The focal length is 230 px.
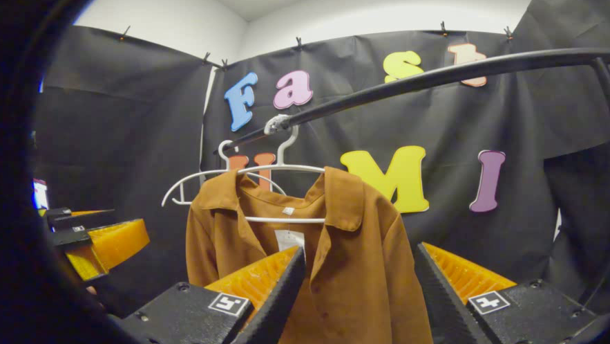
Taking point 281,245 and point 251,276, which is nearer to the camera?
point 251,276

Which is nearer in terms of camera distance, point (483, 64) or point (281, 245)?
point (483, 64)

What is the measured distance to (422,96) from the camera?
831mm

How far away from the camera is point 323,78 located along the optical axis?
1011 mm

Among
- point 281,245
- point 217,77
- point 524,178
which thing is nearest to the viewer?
point 281,245

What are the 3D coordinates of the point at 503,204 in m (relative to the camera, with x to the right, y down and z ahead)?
(0.796, 0.171, 0.625)

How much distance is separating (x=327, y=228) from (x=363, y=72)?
938 millimetres

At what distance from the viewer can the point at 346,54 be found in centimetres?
99.8

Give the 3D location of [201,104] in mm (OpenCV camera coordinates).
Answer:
(-578, -389, 1048)

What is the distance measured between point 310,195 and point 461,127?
0.766 metres

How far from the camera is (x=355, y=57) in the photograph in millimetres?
981

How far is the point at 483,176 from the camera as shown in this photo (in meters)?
0.673

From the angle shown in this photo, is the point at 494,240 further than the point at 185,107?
No

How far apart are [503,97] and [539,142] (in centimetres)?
29.9

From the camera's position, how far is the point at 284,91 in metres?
1.067

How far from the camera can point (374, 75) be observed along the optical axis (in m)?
0.933

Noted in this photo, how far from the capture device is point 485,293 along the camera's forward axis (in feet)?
0.183

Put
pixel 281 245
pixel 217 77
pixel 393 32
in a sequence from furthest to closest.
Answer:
1. pixel 217 77
2. pixel 393 32
3. pixel 281 245

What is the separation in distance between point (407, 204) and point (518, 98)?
797mm

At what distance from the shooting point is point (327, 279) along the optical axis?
33.2 cm

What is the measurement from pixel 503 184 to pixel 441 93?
544mm

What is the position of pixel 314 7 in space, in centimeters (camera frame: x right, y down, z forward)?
(-3.5, -168.9, 150.4)

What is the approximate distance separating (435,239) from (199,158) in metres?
1.190
